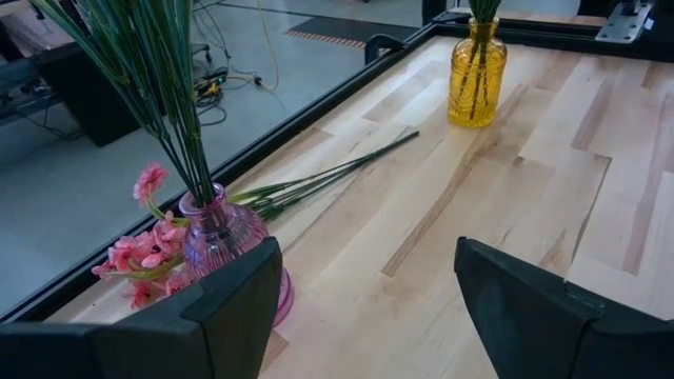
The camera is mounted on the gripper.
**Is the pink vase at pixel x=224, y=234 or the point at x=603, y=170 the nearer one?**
The pink vase at pixel x=224, y=234

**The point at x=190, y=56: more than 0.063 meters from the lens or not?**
Yes

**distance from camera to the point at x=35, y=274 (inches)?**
59.2 inches

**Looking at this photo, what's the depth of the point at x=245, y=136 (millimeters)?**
2126 millimeters

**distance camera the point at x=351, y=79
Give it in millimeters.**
570 millimeters

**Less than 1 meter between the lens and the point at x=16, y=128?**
No

